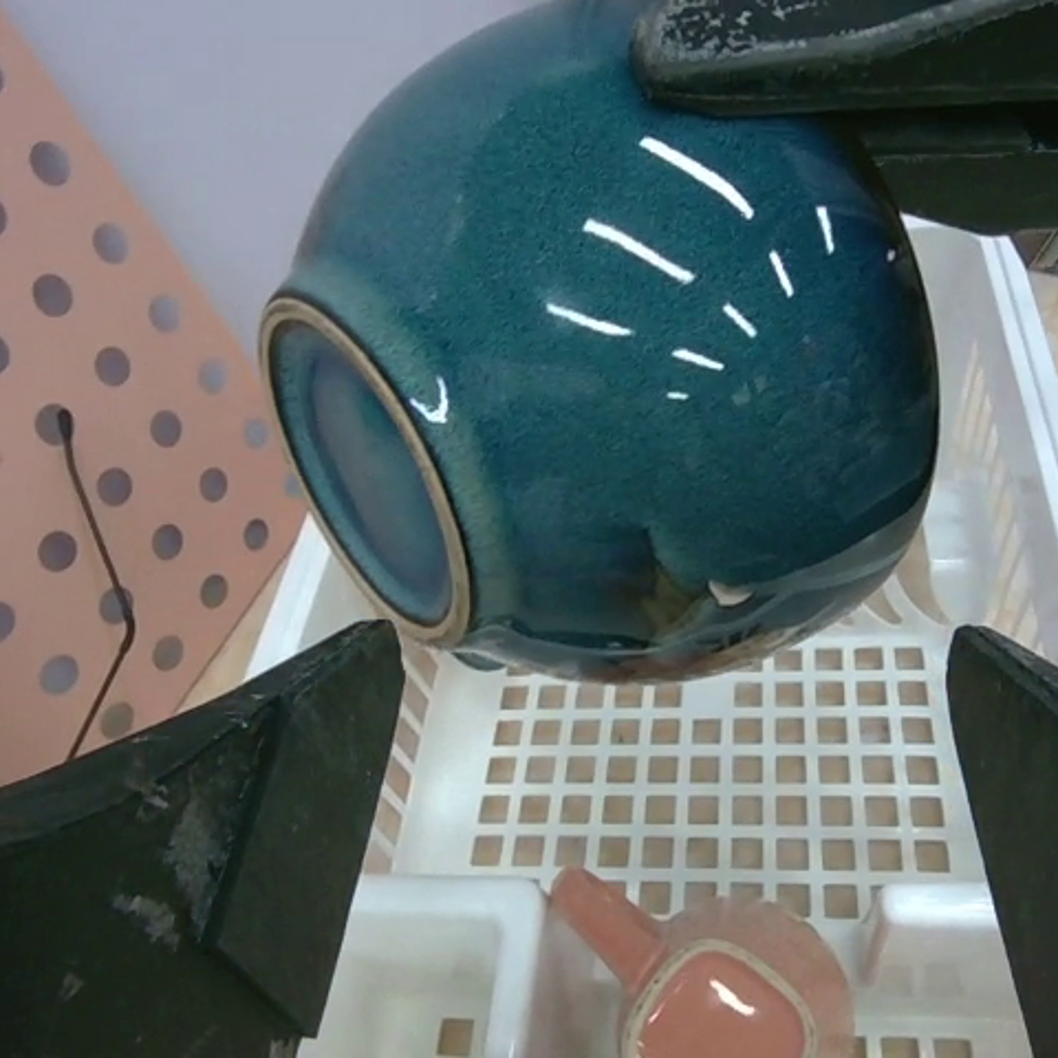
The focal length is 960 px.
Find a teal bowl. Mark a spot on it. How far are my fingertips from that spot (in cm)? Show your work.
Where the fingertips would meet: at (666, 653), depth: about 14.9 cm
Teal bowl: at (600, 347), depth: about 12.5 cm
Forward = object depth - fingertip depth = 12.5 - 14.9 = -2.4 cm
Right of the fingertips: about -0.9 cm
Down from the fingertips: about -4.3 cm
Distance = sqrt(forward^2 + right^2 + down^2) = sqrt((-2.4)^2 + (-0.9)^2 + (-4.3)^2) = 5.0 cm
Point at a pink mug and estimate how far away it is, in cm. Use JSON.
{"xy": [730, 975], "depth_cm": 26.9}
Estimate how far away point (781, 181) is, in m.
0.128
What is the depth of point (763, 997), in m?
0.265
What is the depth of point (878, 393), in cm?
13.4
